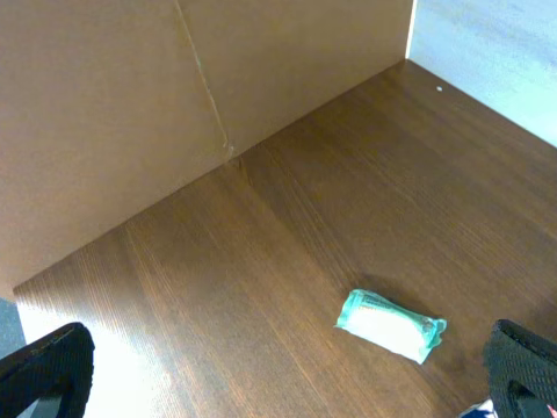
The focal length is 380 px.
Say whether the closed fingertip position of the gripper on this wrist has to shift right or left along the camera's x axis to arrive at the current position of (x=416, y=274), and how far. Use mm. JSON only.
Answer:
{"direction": "right", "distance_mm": 180}

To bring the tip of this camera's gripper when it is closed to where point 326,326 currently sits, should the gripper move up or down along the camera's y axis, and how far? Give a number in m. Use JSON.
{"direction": "down", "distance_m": 0.116}

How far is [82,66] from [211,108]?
18.3cm

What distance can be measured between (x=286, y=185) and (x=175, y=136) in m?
0.185

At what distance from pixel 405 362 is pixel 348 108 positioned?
1.491ft

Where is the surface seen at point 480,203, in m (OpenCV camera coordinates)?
(0.300, -0.008, 0.538)

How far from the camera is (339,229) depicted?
1.818 ft

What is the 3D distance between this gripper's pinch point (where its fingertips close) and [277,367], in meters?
0.396

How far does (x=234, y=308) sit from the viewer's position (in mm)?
512

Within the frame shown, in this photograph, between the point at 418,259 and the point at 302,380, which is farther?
the point at 418,259

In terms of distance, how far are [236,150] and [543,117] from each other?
1.654ft

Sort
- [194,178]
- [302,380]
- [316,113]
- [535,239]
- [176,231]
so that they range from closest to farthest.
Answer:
[302,380] → [535,239] → [176,231] → [194,178] → [316,113]

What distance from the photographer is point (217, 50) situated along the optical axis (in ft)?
1.703

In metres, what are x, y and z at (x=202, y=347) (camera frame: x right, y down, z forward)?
(-0.097, 0.178, 0.488)

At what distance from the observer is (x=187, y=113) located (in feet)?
1.833

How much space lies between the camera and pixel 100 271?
58.1cm

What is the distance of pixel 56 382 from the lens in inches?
2.96

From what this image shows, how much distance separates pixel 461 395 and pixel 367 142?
0.405 m

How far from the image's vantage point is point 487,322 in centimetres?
44.5

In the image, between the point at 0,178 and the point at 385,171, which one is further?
the point at 385,171

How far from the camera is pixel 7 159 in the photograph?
1.514 feet

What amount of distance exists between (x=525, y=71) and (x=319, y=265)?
434 mm

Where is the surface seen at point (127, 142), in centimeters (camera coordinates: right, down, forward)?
(-20.9, -9.2, 53.5)

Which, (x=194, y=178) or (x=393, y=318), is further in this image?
(x=194, y=178)

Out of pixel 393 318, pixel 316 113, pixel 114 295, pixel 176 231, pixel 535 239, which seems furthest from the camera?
pixel 316 113

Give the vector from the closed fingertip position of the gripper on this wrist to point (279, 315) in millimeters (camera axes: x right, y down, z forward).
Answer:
(-4, 105, 400)

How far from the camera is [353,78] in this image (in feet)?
2.332
